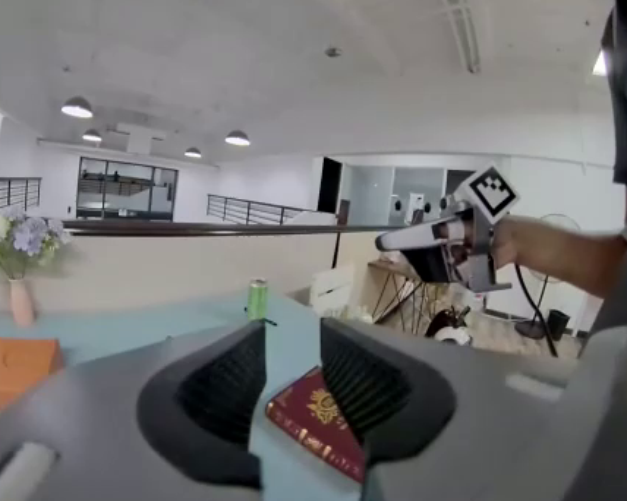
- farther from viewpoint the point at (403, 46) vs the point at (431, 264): The point at (403, 46)
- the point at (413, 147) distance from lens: 10 feet
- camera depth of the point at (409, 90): 9 feet
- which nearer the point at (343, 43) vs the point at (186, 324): The point at (186, 324)
